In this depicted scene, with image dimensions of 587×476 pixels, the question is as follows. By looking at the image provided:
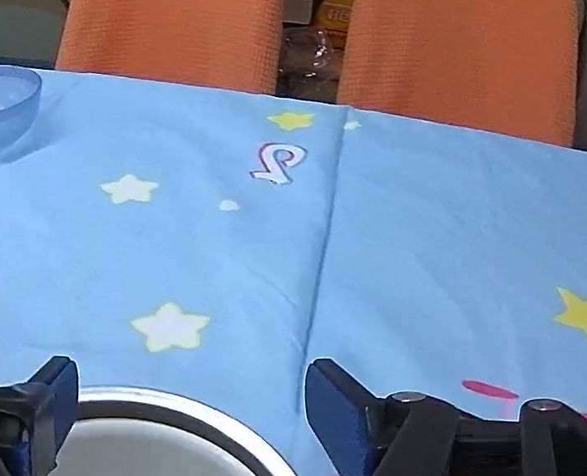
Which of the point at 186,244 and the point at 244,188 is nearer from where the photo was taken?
the point at 186,244

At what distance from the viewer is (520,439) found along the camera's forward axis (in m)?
0.09

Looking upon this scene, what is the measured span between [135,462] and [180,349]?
0.10 meters

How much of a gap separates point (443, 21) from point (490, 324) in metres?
0.68

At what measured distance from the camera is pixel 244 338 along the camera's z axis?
31.8cm

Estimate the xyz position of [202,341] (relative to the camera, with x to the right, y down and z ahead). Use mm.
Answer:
(-46, 53, 314)

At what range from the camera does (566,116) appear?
909 millimetres

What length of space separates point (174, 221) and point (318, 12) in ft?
3.16

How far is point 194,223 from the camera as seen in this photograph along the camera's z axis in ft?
1.29

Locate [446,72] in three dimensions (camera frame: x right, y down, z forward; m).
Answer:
(0.242, -0.252, 0.923)

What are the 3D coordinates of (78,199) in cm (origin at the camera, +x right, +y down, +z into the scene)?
(-14.4, -2.6, 40.2)

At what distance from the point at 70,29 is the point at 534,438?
1.03 metres

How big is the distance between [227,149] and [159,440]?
0.29m

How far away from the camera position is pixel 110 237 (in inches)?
14.72

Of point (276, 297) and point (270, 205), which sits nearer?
point (276, 297)

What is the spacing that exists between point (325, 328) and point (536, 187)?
0.24m

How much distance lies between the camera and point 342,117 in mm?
530

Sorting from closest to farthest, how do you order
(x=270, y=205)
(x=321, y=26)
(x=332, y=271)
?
(x=332, y=271)
(x=270, y=205)
(x=321, y=26)

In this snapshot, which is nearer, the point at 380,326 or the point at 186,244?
the point at 380,326

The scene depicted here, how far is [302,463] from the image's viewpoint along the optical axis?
26.1 centimetres

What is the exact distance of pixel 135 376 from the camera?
0.952ft

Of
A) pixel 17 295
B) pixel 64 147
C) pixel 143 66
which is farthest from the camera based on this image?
pixel 143 66

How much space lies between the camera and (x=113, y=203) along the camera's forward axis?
0.40m
